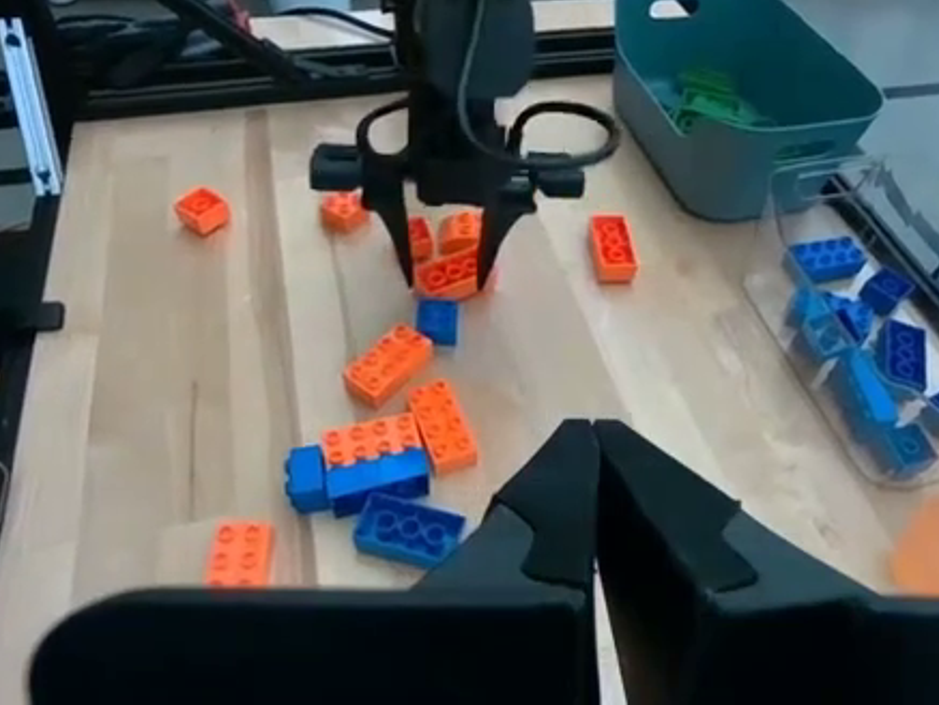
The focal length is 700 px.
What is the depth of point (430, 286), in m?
0.565
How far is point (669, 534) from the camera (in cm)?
6.9
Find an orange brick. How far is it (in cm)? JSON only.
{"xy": [445, 428], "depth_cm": 48.1}
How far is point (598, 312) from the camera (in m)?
0.588
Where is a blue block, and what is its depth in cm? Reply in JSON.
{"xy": [407, 531], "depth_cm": 43.3}
